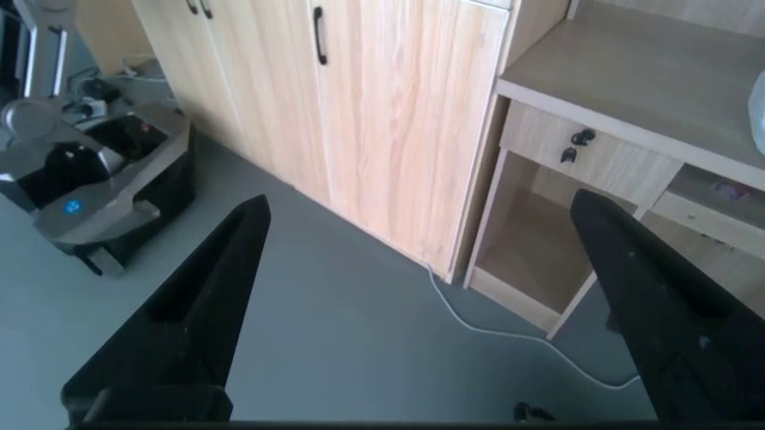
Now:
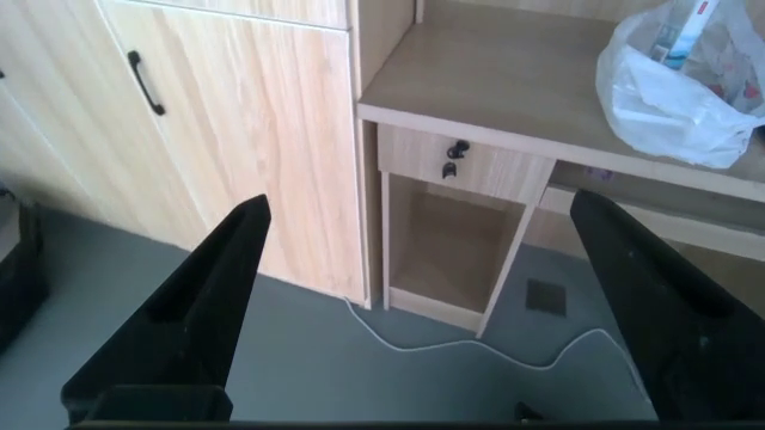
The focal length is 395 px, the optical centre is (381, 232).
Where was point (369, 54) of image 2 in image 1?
[520, 36]
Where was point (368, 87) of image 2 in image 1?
[510, 67]
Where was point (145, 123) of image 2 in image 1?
[307, 71]
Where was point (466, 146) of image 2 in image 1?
[592, 135]
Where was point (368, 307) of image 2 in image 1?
[449, 281]
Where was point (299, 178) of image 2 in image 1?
[423, 141]
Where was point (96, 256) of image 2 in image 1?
[230, 180]
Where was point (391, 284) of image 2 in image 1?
[476, 264]
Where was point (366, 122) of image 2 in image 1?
[501, 97]
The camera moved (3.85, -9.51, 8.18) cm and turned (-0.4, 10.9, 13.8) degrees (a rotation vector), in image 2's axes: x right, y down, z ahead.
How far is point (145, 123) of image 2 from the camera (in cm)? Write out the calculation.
In image 1: (307, 71)
Lens distortion: small
With the camera's turn undone = (307, 71) rotated by (0.4, -10.9, -13.8) degrees = (185, 90)
Shift in x = 185 - 145 = 40 px
Pixels from centre = 185 - 381 = -196 px
Depth = (focal length * move right - pixels from centre * move ahead) / shift = (395 * 3.85 - (-196) * 8.18) / 40 = (1520.75 - (-1603.28)) / 40 = 3124.03 / 40 = 78.1 cm
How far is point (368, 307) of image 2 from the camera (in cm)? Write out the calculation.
In image 1: (449, 281)
Lens distortion: small
With the camera's turn undone = (449, 281) rotated by (0.4, -10.9, -13.8) degrees = (383, 269)
Shift in y = 269 - 307 = -38 px
Pixels from centre = 269 - 232 = 37 px
Depth = (focal length * move down - pixels from centre * move ahead) / shift = (395 * (-9.51) - 37 * 8.18) / (-38) = (-3756.45 - 302.66) / (-38) = -4059.11 / (-38) = 106.8 cm
